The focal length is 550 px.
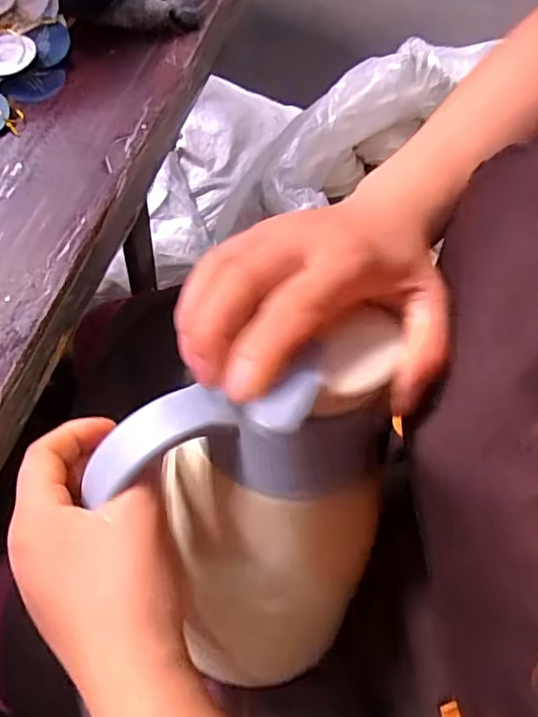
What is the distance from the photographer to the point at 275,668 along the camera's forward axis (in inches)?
14.42

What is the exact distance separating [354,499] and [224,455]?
0.07m

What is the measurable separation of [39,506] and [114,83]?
391mm

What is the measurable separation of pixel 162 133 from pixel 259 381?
0.36 m

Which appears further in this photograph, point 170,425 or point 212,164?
point 212,164

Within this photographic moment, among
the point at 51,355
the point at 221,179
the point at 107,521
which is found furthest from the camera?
the point at 221,179

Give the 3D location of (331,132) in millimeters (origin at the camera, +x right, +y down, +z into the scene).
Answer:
(65, -248, 595)

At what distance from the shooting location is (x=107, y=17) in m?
0.48

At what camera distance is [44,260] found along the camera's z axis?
1.260 ft

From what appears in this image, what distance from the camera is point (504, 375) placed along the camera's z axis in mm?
232

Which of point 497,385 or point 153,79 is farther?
point 153,79

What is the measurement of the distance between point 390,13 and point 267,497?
1.74 meters

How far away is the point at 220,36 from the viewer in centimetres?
52.9

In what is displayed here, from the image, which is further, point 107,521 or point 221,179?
point 221,179

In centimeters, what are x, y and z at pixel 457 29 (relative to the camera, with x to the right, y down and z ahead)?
(52.9, -94.7, 158.8)

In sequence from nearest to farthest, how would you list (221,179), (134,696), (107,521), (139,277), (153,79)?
(134,696) → (107,521) → (153,79) → (139,277) → (221,179)

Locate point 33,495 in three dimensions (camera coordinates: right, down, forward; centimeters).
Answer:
(-10.5, 6.0, 23.6)

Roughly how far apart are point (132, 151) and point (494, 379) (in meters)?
0.34

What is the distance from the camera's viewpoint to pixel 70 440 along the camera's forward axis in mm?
268

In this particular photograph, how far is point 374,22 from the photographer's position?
1.58 metres

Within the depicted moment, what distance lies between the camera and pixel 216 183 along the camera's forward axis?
910 mm

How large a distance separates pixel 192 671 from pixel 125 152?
0.37 m

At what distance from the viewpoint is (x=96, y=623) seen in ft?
0.68
